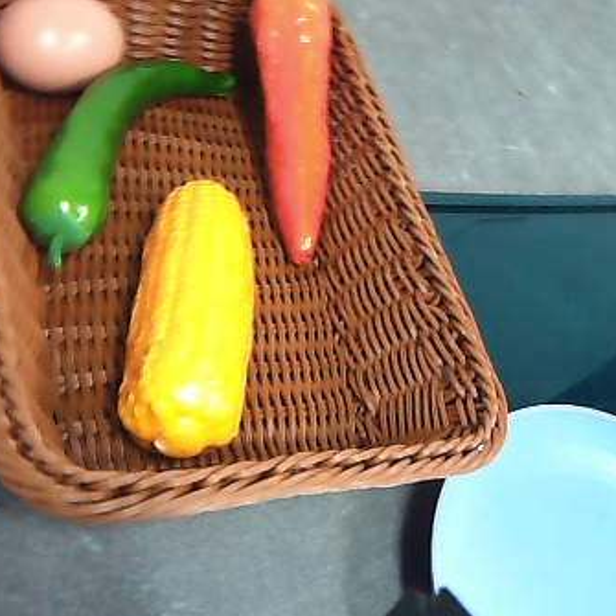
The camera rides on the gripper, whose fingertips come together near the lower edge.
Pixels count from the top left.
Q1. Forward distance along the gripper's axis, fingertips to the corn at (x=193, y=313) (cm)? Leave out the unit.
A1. 20.4

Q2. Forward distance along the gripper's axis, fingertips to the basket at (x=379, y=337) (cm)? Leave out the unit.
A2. 27.3

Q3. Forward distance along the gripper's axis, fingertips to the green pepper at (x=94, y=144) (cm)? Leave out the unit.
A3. 27.2

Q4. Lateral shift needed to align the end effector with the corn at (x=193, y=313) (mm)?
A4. 90 to the left

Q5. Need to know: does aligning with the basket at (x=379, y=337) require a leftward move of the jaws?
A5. yes

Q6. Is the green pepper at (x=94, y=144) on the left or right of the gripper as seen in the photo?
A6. left

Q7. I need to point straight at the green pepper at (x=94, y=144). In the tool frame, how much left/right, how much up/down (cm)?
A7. 14.5 to the left, then 5.2 up

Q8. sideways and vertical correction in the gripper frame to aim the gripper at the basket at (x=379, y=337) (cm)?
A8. 2.4 to the left, then 3.3 down

